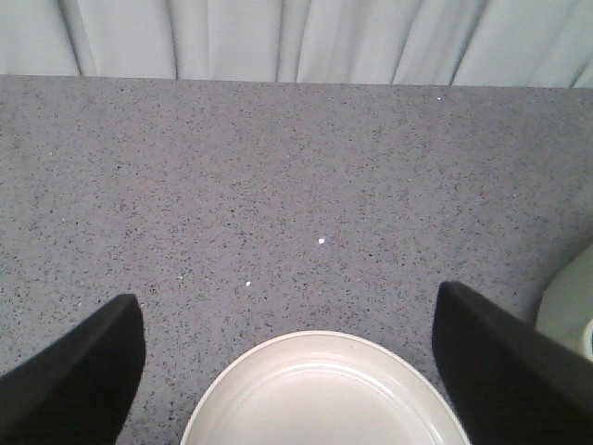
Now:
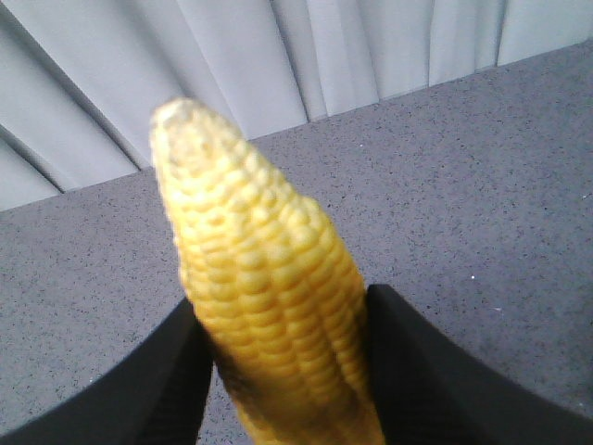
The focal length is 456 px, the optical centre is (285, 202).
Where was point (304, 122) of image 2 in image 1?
[272, 81]
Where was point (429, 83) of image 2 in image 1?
[393, 82]
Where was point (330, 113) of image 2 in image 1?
[299, 80]
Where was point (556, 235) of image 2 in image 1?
[490, 218]
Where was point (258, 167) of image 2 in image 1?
moved
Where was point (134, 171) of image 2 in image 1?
[76, 76]
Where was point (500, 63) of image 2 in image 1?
[455, 84]
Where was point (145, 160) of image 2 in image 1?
[93, 66]
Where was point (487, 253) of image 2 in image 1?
[430, 221]
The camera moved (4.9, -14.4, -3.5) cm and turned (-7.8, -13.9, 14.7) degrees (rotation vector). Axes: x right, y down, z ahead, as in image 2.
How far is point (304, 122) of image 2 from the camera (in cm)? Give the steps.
Same point in image 1: (272, 81)
Lens distortion: small
Without the rotation = (272, 81) rotated by (7.8, 13.9, -14.7) degrees = (344, 3)
Shift in y = 3 - 122 = -119 px
Pixels from centre = 3 - 202 = -199 px
Depth = (focal length * move down - pixels from centre * move ahead) / shift = (456 * (-14.4) - (-199) * (-3.5)) / (-119) = (-6566.4 - 696.5) / (-119) = -7262.9 / (-119) = 61.0 cm
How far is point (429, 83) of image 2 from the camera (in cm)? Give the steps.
Same point in image 1: (393, 82)
Lens distortion: small
Without the rotation = (393, 82) rotated by (7.8, 13.9, -14.7) degrees = (479, -44)
Shift in y = -44 - 83 = -127 px
Pixels from centre = -44 - 202 = -246 px
Depth = (focal length * move down - pixels from centre * move ahead) / shift = (456 * (-14.4) - (-246) * (-3.5)) / (-127) = (-6566.4 - 861) / (-127) = -7427.4 / (-127) = 58.5 cm
